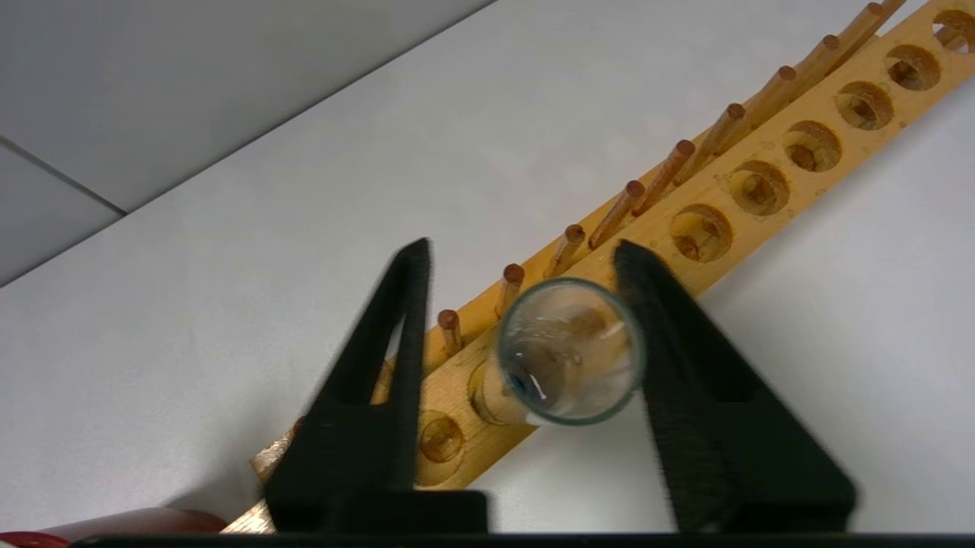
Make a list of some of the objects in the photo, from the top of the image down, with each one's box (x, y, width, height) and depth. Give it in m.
- wooden test tube rack: [417, 0, 558, 489]; 0.197 m
- red object: [0, 508, 227, 40]; 0.183 m

